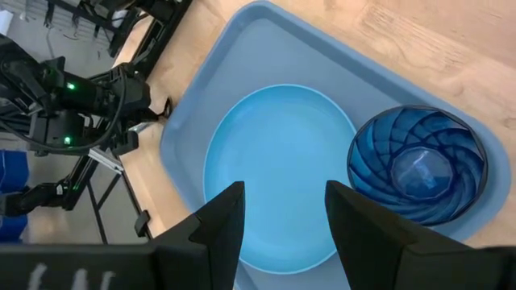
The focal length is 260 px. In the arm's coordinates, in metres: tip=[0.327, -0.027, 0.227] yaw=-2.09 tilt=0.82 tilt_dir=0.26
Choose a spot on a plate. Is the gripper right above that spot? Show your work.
Plate: at (280, 144)
Spot straight below the gripper: (385, 192)
Error right in the picture ≈ -0.141 m
Error up in the picture ≈ 0.070 m
Picture right, in the arm's axes = (cos(yaw), sin(yaw)) = (cos(-2.09), sin(-2.09)) = (-0.496, -0.868)
Picture up, in the arm's axes = (-sin(yaw), cos(yaw)) = (0.868, -0.496)
Move = error right × picture right + error up × picture up = -0.141 × (-0.496, -0.868) + 0.070 × (0.868, -0.496) = (0.131, 0.088) m
New position = tip + move = (0.327, -0.027) + (0.131, 0.088) = (0.458, 0.061) m
Distance to move = √(0.131² + 0.088²) = 0.158 m
Lined up (within 0.02 m)? 0.158 ≥ 0.02, so no
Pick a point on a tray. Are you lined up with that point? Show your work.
Tray: at (271, 51)
Spot straight below the gripper: (385, 192)
Error right in the picture ≈ -0.158 m
Error up in the picture ≈ 0.225 m
Picture right, in the arm's axes = (cos(yaw), sin(yaw)) = (cos(-2.09), sin(-2.09)) = (-0.496, -0.868)
Picture up, in the arm's axes = (-sin(yaw), cos(yaw)) = (0.868, -0.496)
Move = error right × picture right + error up × picture up = -0.158 × (-0.496, -0.868) + 0.225 × (0.868, -0.496) = (0.274, 0.026) m
New position = tip + move = (0.327, -0.027) + (0.274, 0.026) = (0.601, -0.001) m
Distance to move = √(0.274² + 0.026²) = 0.275 m
Lined up (within 0.02 m)? 0.275 ≥ 0.02, so no
